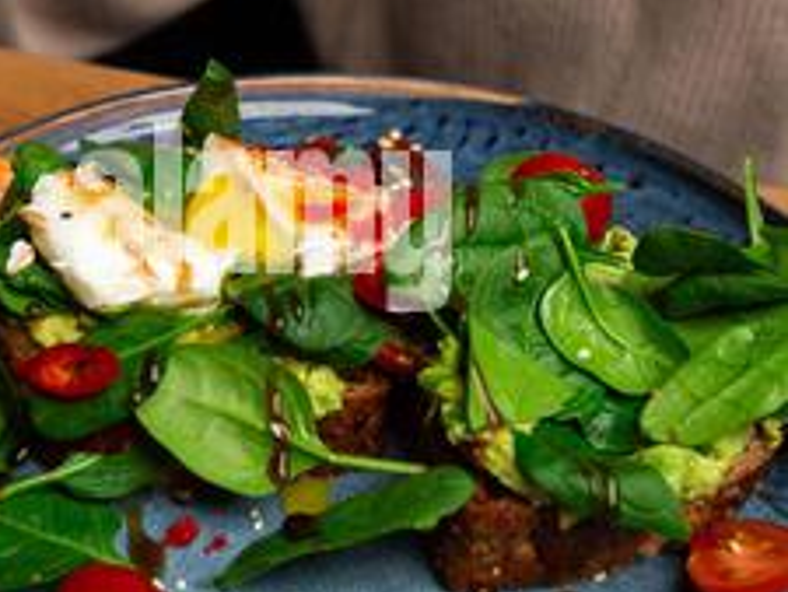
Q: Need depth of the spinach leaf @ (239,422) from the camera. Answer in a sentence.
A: Its depth is about 690 mm.
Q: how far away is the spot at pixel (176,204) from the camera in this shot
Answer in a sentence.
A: The depth is 737 mm.
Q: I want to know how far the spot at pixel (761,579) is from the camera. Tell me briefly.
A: Depth: 664 mm.
